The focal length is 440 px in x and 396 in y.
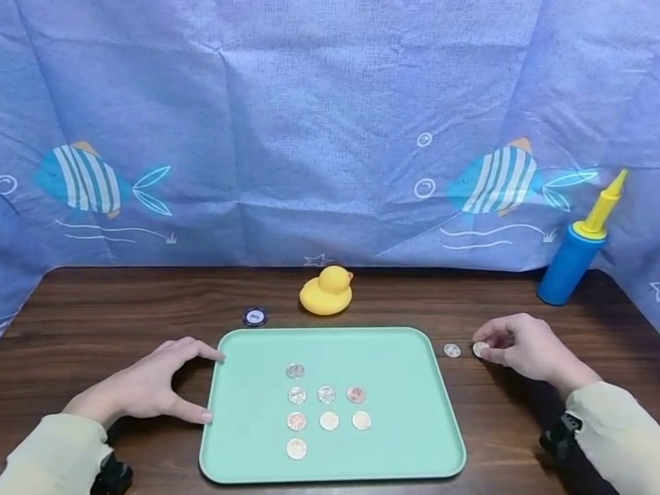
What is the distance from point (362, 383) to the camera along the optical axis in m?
0.605

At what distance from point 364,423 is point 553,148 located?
0.492 metres

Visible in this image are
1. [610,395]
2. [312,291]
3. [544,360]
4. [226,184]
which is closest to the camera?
[610,395]

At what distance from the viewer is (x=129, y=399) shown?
498mm

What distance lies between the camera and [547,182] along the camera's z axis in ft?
2.199

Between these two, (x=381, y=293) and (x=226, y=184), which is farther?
(x=381, y=293)

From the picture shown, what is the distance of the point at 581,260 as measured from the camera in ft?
2.234

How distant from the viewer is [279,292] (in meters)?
0.737

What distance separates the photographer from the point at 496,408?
60.1cm

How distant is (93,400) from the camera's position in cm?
48.2

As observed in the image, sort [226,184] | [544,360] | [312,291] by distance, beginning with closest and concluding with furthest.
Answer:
1. [544,360]
2. [226,184]
3. [312,291]

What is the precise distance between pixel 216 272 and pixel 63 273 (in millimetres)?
265

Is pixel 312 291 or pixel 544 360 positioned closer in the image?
pixel 544 360

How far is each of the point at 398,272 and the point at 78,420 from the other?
54.9cm

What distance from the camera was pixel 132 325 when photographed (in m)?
0.657

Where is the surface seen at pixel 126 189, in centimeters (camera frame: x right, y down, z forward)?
(-29.6, -9.3, 61.8)

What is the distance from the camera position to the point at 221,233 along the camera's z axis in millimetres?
707

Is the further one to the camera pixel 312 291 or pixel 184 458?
pixel 312 291

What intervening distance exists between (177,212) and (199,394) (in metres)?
0.291

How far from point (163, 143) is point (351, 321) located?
405 millimetres

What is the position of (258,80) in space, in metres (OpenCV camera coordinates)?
(-0.087, -0.225, 0.511)

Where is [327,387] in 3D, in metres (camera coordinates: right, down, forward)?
(-0.005, 0.205, 0.597)

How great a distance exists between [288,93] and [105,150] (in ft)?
0.882
